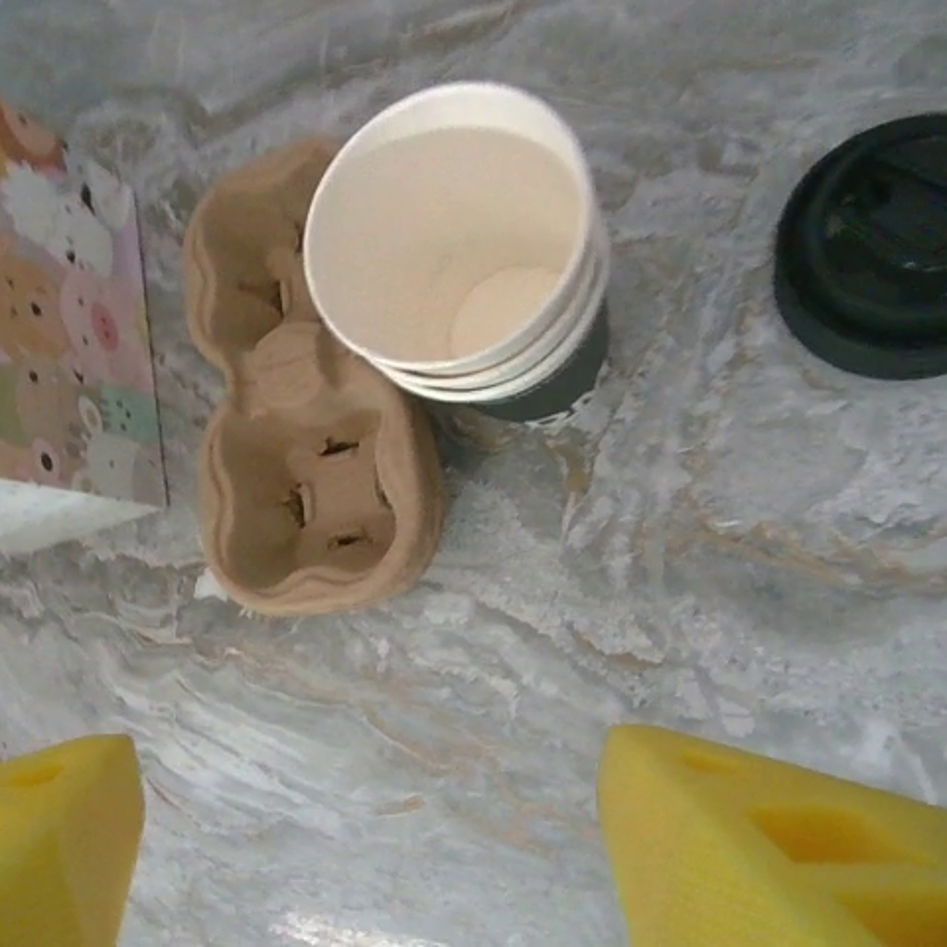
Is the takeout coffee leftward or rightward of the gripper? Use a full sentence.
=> Aligning the TCP with the takeout coffee requires a shift to the right.
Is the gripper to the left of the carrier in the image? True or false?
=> False
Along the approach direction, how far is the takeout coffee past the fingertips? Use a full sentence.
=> Counting only the direction the gripper points, the takeout coffee is ahead of the jaw tips by 8.5 inches.
